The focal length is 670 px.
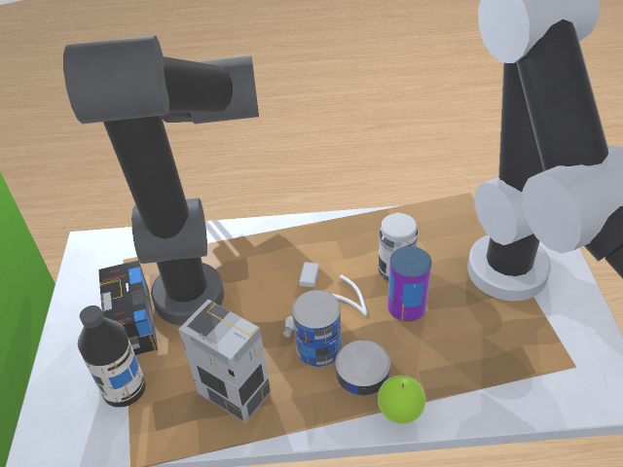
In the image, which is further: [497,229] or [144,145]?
[497,229]

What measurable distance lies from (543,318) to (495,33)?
0.485 m

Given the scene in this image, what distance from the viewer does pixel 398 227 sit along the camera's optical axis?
3.656 feet

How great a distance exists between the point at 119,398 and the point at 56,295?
0.287m

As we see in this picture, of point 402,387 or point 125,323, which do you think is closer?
point 402,387

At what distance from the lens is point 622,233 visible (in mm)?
793

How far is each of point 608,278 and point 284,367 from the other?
61.77 inches

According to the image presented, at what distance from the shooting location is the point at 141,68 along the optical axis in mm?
755

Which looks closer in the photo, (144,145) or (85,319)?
(144,145)

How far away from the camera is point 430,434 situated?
0.974m

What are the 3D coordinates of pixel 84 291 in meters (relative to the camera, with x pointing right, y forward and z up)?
(-0.411, 1.203, -0.105)

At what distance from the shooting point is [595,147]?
32.21 inches

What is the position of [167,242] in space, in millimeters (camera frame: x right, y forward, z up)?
(-219, 1016, -14)

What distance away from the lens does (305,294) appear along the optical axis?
3.379 ft

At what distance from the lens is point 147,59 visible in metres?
0.756

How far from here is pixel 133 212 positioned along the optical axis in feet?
3.361

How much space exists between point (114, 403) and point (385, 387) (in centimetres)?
41.6
